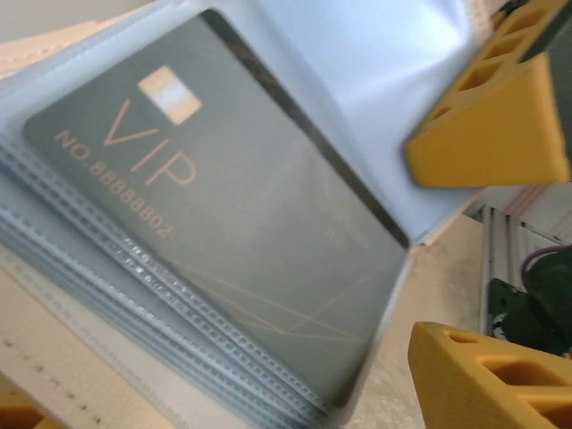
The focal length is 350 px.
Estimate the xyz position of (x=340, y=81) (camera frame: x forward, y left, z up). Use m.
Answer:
(0.100, -0.017, 0.037)

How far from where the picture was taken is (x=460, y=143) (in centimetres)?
9.6

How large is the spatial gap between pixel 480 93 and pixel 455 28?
0.091 ft

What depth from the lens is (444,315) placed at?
0.441m

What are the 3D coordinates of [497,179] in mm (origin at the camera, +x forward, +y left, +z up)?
(96, -60, 9)

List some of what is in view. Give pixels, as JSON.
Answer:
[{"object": "black credit card", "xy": [223, 214]}]

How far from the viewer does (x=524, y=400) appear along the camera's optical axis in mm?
56

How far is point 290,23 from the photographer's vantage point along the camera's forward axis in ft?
0.318

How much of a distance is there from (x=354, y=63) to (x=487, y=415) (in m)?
0.089

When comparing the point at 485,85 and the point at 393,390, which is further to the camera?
the point at 393,390

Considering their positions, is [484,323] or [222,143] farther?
[484,323]

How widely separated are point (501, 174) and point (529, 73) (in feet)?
0.085

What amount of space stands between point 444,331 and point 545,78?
6.7cm

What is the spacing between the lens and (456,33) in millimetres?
105

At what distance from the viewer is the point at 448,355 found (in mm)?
72

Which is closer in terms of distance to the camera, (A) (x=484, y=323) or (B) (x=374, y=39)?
(B) (x=374, y=39)

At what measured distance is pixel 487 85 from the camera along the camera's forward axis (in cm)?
9.2

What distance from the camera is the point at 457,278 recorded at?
1.632ft
